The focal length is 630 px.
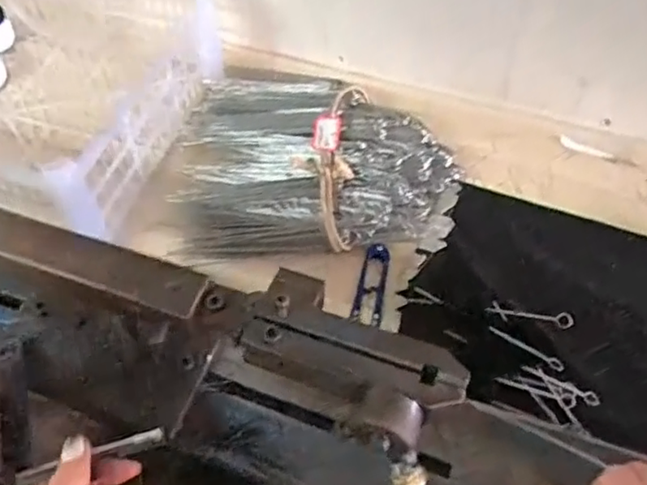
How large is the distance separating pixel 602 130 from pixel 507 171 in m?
0.104

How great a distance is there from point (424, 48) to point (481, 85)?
71mm

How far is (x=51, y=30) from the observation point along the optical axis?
2.314 feet

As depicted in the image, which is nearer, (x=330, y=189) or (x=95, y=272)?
(x=95, y=272)

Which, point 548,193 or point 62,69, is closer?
point 548,193

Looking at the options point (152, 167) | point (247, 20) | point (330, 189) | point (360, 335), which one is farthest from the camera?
point (247, 20)

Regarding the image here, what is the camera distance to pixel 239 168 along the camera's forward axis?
1.918ft

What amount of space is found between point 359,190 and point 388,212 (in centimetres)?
3.2

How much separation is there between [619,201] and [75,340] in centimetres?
49.1

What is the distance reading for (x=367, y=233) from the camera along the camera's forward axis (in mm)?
541

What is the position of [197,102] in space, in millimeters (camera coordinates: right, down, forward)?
(-134, -149, 659)

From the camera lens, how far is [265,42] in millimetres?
686

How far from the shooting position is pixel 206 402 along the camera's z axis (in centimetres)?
42.7

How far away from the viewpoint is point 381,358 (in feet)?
1.055

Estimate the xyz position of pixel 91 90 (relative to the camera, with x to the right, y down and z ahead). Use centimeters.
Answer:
(-24.7, -16.2, 65.2)

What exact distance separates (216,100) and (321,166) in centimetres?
17.8

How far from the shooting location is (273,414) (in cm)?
42.1

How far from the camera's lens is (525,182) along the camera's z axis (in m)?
0.612

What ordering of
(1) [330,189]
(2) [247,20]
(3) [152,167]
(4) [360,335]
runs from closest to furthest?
1. (4) [360,335]
2. (1) [330,189]
3. (3) [152,167]
4. (2) [247,20]

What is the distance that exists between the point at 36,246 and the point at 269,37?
1.360 feet

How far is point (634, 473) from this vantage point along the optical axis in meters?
0.358

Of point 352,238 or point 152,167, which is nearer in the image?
point 352,238

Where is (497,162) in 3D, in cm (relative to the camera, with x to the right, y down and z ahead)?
(17.1, -7.9, 62.8)
